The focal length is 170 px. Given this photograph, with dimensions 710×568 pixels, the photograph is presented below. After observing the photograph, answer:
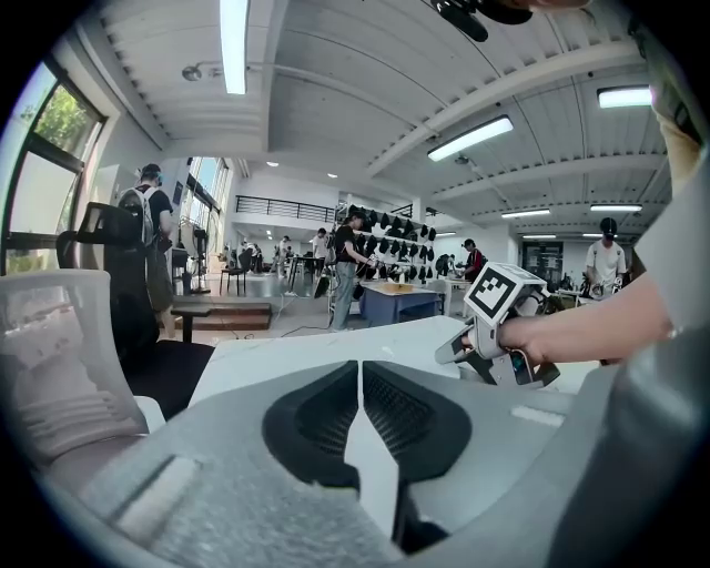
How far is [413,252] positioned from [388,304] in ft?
5.950

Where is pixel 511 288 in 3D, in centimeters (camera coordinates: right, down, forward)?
(18.1, 1.1, 15.5)

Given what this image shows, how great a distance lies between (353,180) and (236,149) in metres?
2.137

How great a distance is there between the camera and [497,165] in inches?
82.95

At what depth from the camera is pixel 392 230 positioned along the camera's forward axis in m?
2.906

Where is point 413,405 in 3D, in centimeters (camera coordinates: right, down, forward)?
(2.6, 5.8, 6.5)

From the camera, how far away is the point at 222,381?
0.584 ft

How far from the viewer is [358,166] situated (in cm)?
294.5

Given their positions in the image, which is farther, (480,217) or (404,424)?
(480,217)

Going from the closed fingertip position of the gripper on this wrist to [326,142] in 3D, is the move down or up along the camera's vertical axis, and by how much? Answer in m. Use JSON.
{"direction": "up", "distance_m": 2.299}

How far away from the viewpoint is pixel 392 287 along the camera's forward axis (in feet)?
5.544

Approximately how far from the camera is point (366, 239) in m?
2.604

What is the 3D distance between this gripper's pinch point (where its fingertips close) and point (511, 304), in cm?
18.0

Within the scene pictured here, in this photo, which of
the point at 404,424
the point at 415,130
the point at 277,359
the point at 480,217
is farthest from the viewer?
the point at 480,217

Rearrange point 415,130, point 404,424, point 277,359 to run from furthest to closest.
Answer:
point 415,130 → point 277,359 → point 404,424

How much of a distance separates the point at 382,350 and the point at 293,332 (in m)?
1.939

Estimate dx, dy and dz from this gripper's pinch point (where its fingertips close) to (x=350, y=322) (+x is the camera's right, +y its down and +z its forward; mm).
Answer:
(-111, 573, 2313)

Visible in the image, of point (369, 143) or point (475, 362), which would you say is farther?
point (369, 143)

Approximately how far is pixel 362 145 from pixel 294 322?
9.923ft

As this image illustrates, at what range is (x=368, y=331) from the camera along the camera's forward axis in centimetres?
43.3

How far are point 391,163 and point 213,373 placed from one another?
3.527 meters

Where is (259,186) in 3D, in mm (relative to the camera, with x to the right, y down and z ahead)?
(-2697, -2564, 3896)

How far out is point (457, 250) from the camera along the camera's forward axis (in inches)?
192.64

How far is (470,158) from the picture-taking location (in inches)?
84.04

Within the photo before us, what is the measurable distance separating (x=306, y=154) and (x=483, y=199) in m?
4.145

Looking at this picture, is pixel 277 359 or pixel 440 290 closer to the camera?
pixel 277 359

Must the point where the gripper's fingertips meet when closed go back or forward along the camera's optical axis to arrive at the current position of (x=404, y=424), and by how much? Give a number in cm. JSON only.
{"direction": "back", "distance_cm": 4.4}
